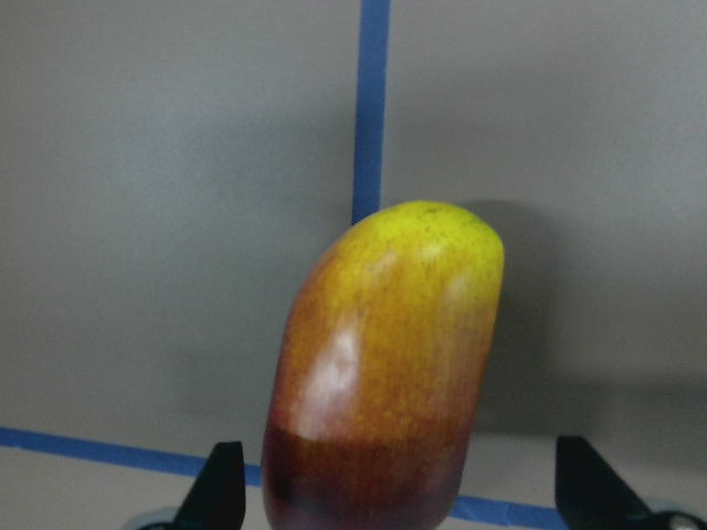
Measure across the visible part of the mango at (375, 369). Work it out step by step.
Physical size: about 5.7 cm
Edges: (281, 351), (479, 389)
Size in pixels = sqrt((479 - 281)^2 + (389 - 351)^2) = 202 px
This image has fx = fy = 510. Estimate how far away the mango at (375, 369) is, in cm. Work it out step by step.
Distance from the camera = focal length * physical size / size in pixels = 510 * 5.7 / 202 = 14.4 cm
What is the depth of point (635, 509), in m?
0.110
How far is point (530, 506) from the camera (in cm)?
18.5
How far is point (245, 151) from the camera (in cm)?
18.3
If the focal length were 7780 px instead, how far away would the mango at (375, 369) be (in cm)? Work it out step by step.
Distance from the camera = focal length * physical size / size in pixels = 7780 * 5.7 / 202 = 219.5 cm
